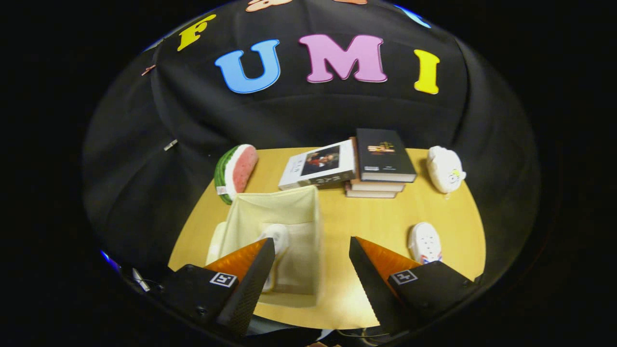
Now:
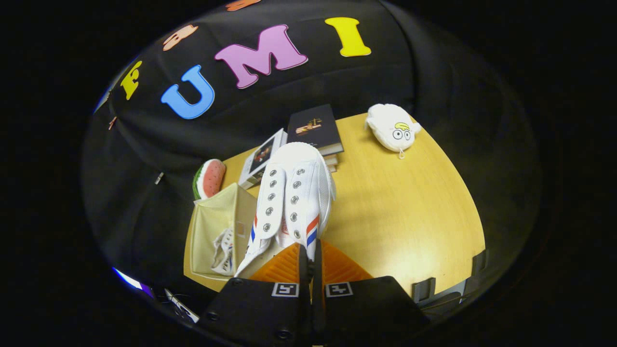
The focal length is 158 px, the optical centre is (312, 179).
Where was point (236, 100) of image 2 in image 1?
[298, 91]
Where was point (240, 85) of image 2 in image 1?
[311, 78]
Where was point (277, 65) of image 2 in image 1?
[357, 74]
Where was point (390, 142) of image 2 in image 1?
[444, 184]
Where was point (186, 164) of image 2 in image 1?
[209, 139]
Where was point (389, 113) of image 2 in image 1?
[449, 158]
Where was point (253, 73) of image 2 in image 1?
[330, 72]
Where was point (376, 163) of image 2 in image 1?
[426, 197]
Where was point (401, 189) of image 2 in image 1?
[442, 225]
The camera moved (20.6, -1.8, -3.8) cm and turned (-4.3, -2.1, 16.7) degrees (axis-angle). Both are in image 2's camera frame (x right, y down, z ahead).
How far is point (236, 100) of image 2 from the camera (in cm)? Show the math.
Match in image 1: (298, 91)
Lens distortion: too large to triangulate
Depth by eye ≈ 61.8 cm
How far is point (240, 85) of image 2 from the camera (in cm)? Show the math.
Match in image 1: (311, 78)
Lens distortion: too large to triangulate
Depth by eye ≈ 55.3 cm
